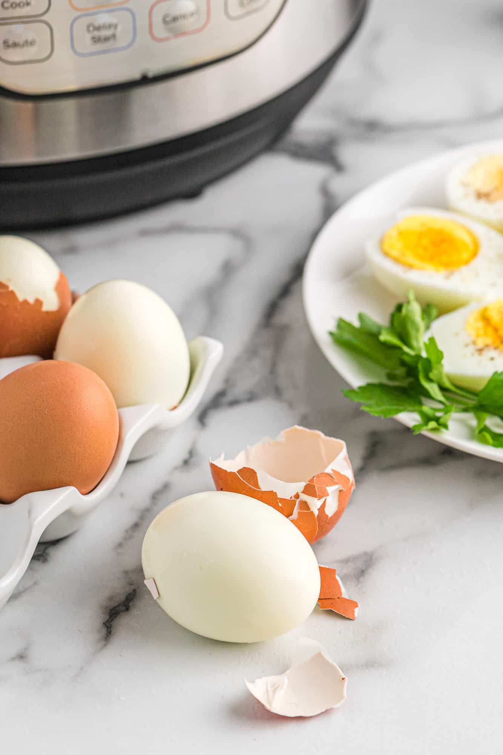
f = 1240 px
What's the distance from my viewpoint to the peeled white boiled egg at 230,567? Use a full sentence. Answer: Relative to the camera, the peeled white boiled egg at 230,567 sits at a depth of 13.5in.
What's the distance to the parsley leaf at 384,399 from the camera position? Use a full sentence. Answer: Along the camera's viewing axis, the parsley leaf at 384,399 is 16.5in out.
In this picture, how far from the camera is the eggshell fragment at 293,478? Use a full sentence. Answer: The eggshell fragment at 293,478 has a depth from the camera of 15.3in.
Along the viewing direction, how far away is the control panel button at 103,31? Use a full sentence. Answer: The control panel button at 103,31 is at a depth of 17.3in.
Report the depth value at the yellow egg yolk at 429,243. Use a full sentence. Answer: The depth at the yellow egg yolk at 429,243 is 19.2in.
How far back from the lens is the spot at pixel 372,614? Use a full sentence. Answer: The depth at the spot at pixel 372,614 is 14.6in.
